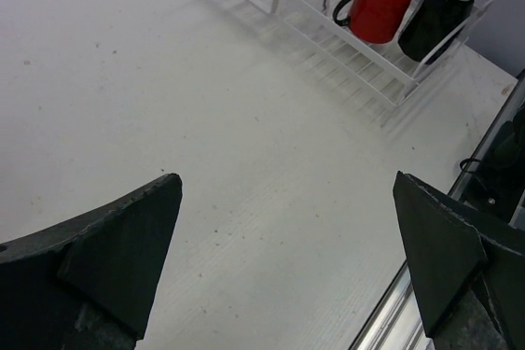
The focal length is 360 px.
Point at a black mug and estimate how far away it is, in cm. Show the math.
Location: (446, 6)
Edges: (419, 5), (447, 34)
Span in the image = √((447 − 419)² + (34 − 5)²) = 40 px
Physical span ≈ 6.2 cm
Depth = focal length × physical span ÷ span in the image = 360 × 6.2 ÷ 40 = 55.8 cm
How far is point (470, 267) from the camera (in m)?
0.089
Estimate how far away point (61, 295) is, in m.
0.080
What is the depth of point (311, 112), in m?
0.546
